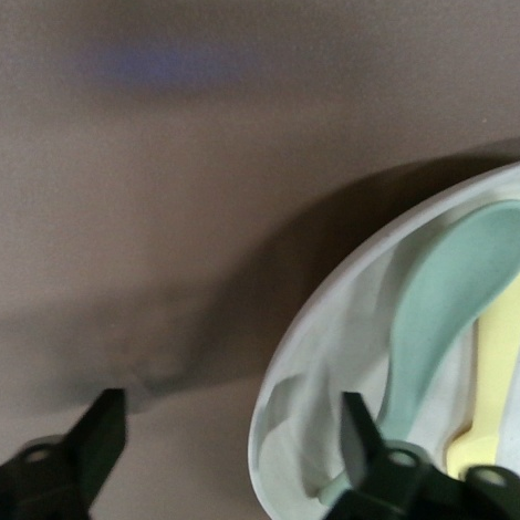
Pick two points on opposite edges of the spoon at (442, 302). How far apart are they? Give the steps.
Physical span ≈ 8.0 cm
Endpoints: (386, 384), (512, 201)
Span in the image = √((512 − 386)² + (384 − 201)²) = 222 px
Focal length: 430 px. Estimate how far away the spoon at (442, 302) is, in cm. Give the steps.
Distance from the camera = focal length × physical span ÷ span in the image = 430 × 8.0 ÷ 222 = 15.5 cm
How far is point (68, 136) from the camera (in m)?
0.11
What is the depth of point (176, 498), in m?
0.19
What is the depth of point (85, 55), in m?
0.10
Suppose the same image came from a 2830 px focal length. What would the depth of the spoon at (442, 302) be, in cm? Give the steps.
Distance from the camera = focal length × physical span ÷ span in the image = 2830 × 8.0 ÷ 222 = 102.0 cm
